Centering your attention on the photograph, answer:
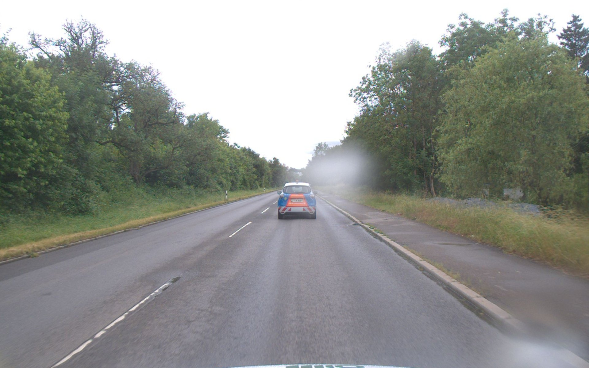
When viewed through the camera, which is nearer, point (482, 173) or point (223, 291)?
point (223, 291)

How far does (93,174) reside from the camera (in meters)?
25.5

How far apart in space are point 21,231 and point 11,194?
3339mm

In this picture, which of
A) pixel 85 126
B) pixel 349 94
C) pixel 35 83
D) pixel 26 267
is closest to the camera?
pixel 26 267

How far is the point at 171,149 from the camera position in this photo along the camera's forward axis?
153 ft

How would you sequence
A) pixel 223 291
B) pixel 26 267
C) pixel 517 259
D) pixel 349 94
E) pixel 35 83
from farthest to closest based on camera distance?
pixel 349 94, pixel 35 83, pixel 26 267, pixel 517 259, pixel 223 291

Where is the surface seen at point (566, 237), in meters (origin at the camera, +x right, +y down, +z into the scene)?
(4.68, 0.94, 8.66)

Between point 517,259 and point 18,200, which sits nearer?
point 517,259

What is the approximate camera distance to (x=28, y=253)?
1166 centimetres

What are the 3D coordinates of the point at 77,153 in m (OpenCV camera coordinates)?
(-10.94, -1.29, 24.46)

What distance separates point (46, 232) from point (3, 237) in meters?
1.70

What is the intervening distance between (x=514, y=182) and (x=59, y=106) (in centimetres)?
1725

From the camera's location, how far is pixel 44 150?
20.5 metres

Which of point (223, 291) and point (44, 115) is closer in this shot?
point (223, 291)

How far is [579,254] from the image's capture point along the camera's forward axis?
8.20 metres

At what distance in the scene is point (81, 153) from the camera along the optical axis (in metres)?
24.6

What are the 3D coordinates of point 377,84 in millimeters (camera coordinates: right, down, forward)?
(6026, -7116, 38379)

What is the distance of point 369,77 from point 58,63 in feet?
82.5

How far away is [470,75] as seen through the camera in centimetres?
1785

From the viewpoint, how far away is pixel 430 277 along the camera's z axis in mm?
8159

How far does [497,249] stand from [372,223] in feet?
23.3

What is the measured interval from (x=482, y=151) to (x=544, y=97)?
249 cm

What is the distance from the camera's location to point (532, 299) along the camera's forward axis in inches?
244
